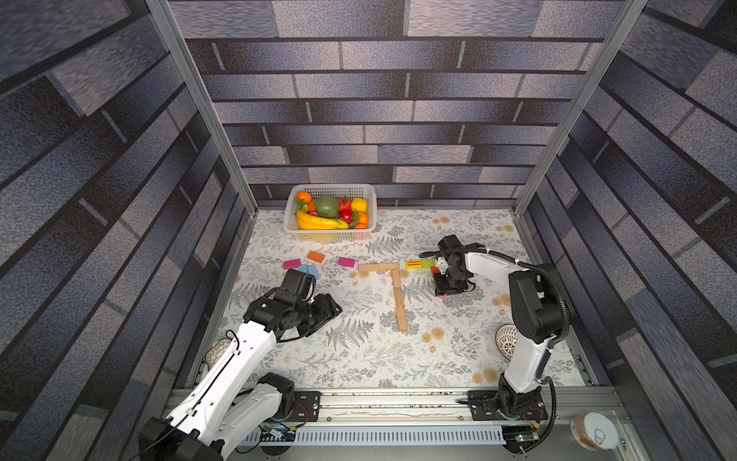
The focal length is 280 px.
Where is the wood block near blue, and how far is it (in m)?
(397, 281), 1.002 m
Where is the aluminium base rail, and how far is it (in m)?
(594, 419), 0.691 m
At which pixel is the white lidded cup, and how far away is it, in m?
(594, 431), 0.675 m
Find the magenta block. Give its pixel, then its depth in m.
(341, 261), 1.049 m
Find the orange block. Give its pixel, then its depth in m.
(316, 257), 1.073 m
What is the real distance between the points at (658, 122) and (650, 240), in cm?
27.8
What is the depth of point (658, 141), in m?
0.654
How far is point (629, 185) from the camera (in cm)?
73.0
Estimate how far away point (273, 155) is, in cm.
106.9
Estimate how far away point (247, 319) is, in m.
0.522
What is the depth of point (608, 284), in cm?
79.8
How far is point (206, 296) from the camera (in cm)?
94.2
